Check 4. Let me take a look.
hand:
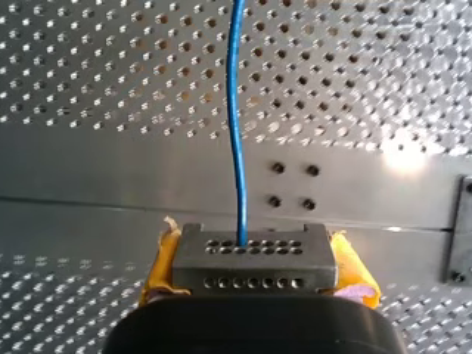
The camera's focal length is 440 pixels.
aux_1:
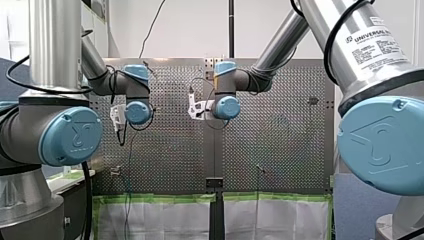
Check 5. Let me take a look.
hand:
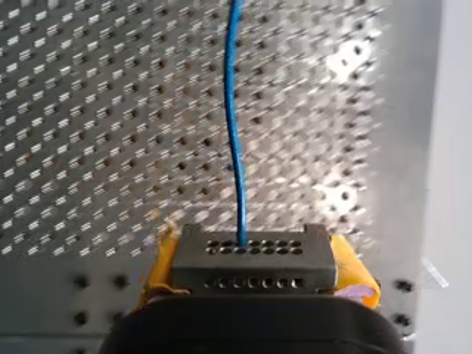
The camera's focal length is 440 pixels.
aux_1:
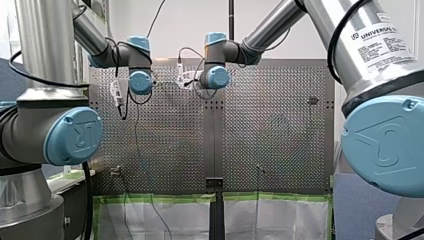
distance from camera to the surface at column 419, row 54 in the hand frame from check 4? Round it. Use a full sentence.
The distance from the camera to the surface at column 419, row 54 in the hand frame from check 4 is 0.37 m.
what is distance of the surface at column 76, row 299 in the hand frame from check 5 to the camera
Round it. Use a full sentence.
The surface at column 76, row 299 in the hand frame from check 5 has a depth from the camera of 0.36 m.
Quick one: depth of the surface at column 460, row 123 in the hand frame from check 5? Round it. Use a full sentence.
The depth at the surface at column 460, row 123 in the hand frame from check 5 is 0.39 m.
